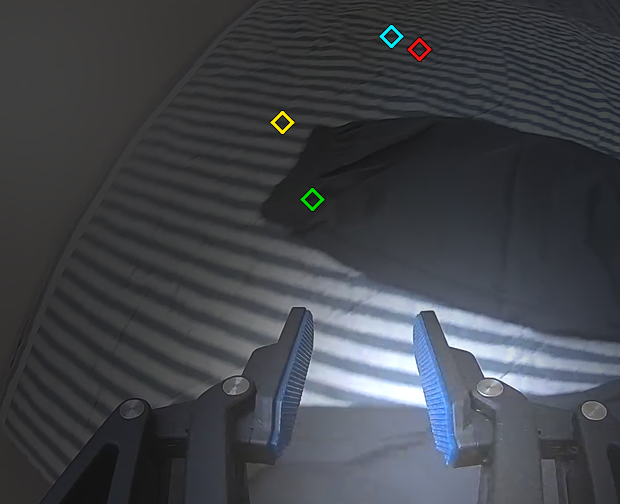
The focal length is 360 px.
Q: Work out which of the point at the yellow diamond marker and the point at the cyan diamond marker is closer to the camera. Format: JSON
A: {"result": "point at the yellow diamond marker"}
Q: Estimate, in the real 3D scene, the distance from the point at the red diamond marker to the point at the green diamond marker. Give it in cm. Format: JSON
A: {"result_cm": 27.3}
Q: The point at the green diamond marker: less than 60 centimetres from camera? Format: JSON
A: {"result": true}
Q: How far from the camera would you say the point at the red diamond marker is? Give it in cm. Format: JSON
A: {"result_cm": 39.5}
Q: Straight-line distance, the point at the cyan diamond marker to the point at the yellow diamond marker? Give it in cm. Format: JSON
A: {"result_cm": 21.8}
